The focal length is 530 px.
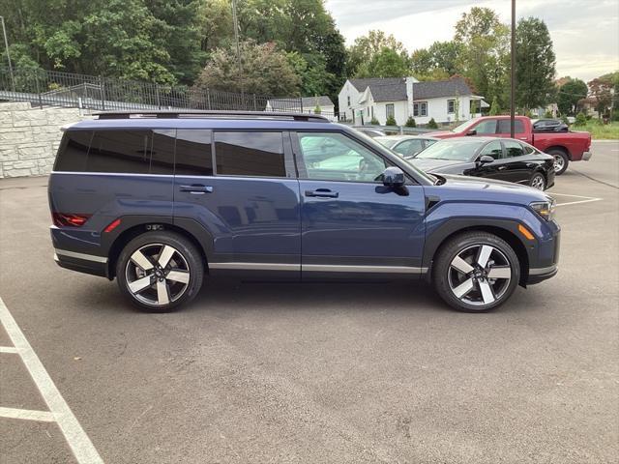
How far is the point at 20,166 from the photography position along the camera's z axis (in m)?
18.6

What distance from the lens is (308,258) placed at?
16.0ft

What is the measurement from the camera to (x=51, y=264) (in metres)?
6.93

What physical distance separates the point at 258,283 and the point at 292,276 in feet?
3.47

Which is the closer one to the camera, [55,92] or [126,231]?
[126,231]

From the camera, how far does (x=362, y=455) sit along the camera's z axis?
2816 mm

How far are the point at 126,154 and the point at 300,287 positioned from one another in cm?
227

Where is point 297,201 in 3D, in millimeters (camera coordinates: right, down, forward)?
(-109, -274, 4805)

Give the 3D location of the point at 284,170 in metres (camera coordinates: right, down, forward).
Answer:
(-0.23, -0.56, 4.88)

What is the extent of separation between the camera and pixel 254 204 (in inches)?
190

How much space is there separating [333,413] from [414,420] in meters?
0.48

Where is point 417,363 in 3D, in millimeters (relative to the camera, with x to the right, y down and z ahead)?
(790, 967, 3916)

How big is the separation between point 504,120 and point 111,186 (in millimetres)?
14807

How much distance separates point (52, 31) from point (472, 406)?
49.2m

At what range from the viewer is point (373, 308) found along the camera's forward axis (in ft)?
16.9

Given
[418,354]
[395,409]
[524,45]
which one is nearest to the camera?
[395,409]

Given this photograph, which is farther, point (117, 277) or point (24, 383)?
point (117, 277)

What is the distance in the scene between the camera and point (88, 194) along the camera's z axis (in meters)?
4.89

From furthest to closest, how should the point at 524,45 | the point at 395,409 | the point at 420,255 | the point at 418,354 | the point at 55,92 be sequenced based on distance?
the point at 524,45
the point at 55,92
the point at 420,255
the point at 418,354
the point at 395,409

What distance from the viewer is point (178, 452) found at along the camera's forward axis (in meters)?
2.84

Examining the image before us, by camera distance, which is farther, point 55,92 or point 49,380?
point 55,92

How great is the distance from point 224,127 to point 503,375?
123 inches

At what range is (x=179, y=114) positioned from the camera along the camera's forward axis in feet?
16.6
